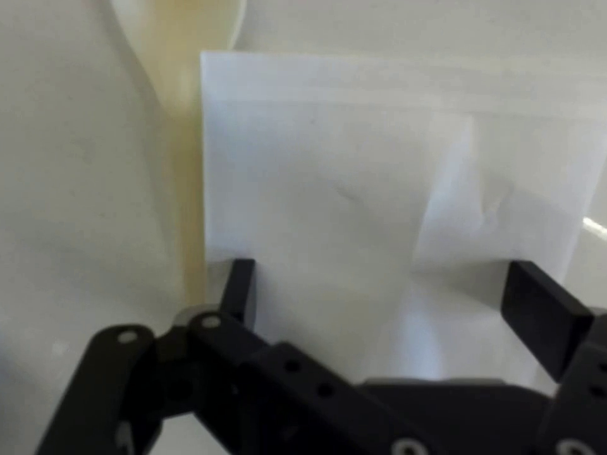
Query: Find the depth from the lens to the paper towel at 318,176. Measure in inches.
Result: ~5.7 in
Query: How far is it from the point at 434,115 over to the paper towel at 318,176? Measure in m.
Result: ~0.038 m
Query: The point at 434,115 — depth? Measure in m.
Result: ~0.139 m
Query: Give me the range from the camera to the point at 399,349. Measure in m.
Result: ~0.169 m
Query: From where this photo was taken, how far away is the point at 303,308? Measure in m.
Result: ~0.162 m
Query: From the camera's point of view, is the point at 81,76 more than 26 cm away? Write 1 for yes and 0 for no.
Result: 0
